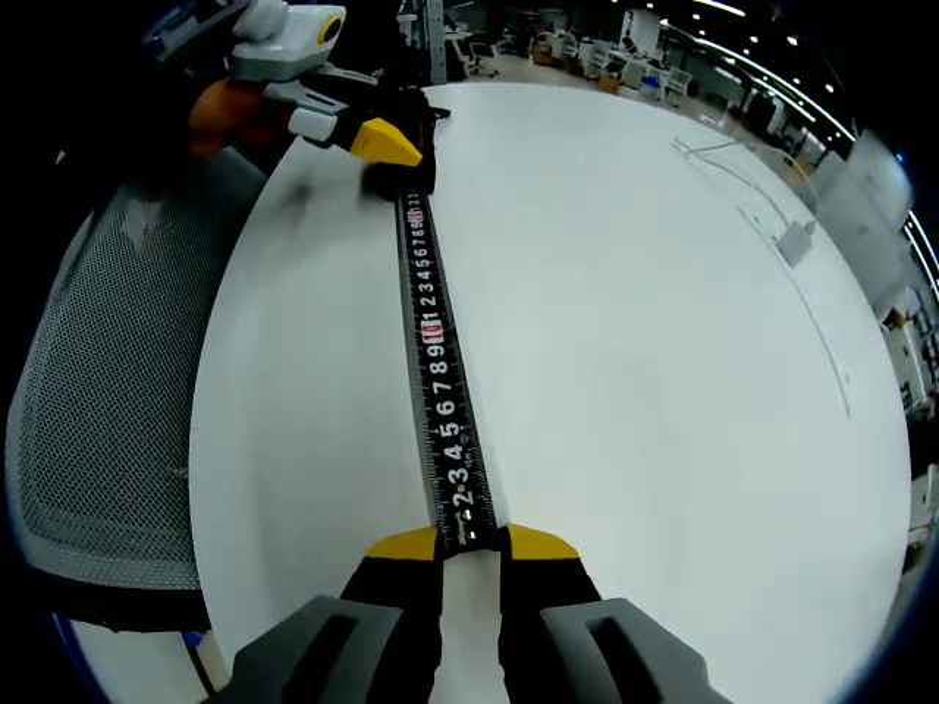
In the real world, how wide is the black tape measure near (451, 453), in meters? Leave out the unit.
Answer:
0.023
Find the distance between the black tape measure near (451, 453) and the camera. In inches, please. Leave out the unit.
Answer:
4.7
